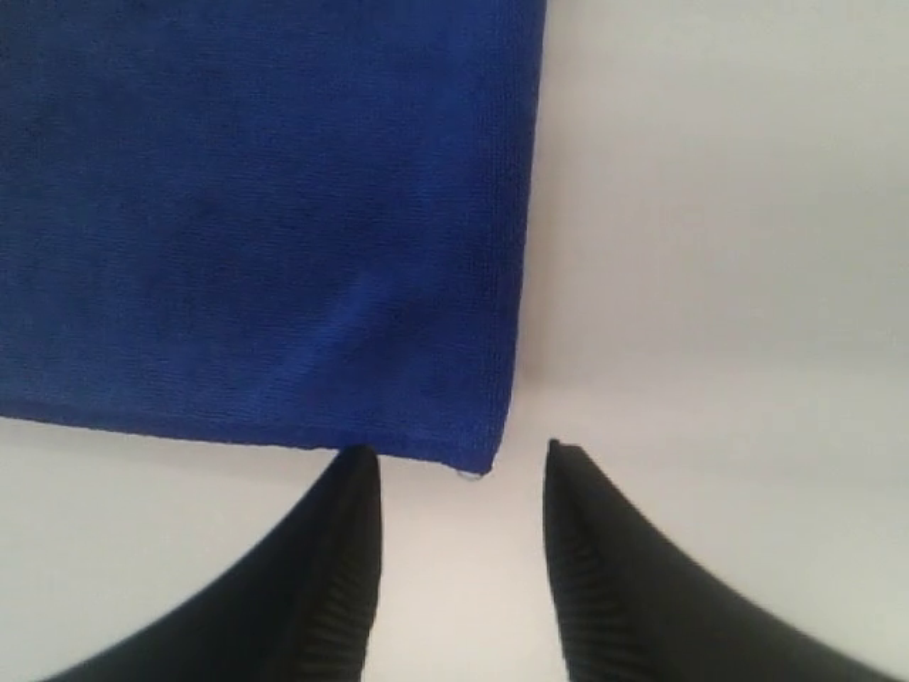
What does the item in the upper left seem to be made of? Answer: Soft woven or knitted fabric
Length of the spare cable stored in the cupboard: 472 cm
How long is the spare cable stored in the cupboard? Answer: 472 cm
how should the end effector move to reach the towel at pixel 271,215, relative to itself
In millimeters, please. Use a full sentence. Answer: Relative to the gripper's fingertips, the towel at pixel 271,215 is positioned 51 mm left, 29 mm up and 87 mm forward.
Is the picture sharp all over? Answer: No, it looks somewhat soft, and the gripper fingers are blurry.
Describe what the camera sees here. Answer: A dark blue cloth lies on a plain, pale surface, filling much of the upper left of the view. Two dark gripper fingers reach in from the bottom edge, on either side of the cloth's lower right corner.
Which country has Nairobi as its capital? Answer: Nairobi is the capital of Kenya.
